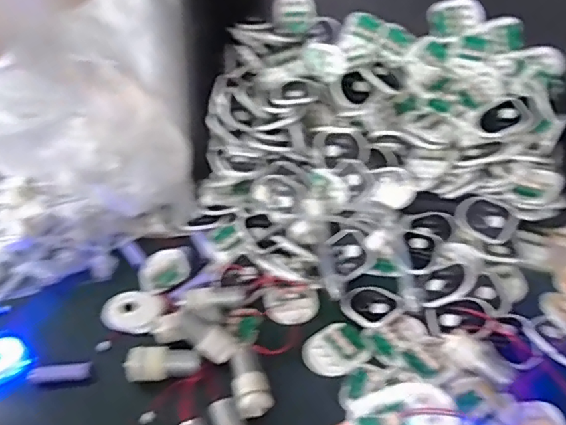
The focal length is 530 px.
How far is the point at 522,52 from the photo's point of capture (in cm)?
67.6

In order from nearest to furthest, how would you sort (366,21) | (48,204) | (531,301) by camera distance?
(531,301) → (48,204) → (366,21)

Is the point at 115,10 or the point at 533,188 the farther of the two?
the point at 115,10

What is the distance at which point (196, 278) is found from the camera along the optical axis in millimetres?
567

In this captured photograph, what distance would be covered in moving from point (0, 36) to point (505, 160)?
3.560 ft

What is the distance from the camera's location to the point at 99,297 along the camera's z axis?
0.565 m

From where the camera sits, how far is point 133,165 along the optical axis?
24.44 inches

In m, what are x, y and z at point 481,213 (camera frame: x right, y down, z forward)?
(0.230, 0.001, 0.609)

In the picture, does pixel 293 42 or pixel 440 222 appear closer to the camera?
pixel 440 222

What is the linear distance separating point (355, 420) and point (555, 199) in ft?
1.316

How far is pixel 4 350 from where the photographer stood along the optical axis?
1.681 feet

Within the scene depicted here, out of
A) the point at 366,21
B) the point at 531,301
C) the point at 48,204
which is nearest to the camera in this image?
the point at 531,301

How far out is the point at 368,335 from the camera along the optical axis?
518 millimetres

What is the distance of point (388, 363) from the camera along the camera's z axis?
498mm

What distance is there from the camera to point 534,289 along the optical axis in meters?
0.567

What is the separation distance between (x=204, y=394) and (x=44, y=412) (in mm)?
144

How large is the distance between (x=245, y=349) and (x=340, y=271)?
0.146 m

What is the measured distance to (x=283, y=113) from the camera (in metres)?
0.642

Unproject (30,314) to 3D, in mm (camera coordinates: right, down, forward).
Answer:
(-263, 106, 547)

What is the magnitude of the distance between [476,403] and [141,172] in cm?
42.9

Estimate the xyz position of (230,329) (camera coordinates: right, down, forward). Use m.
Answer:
(-0.052, 0.115, 0.517)

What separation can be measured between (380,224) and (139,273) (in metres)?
0.282

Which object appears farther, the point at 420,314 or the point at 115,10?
the point at 115,10
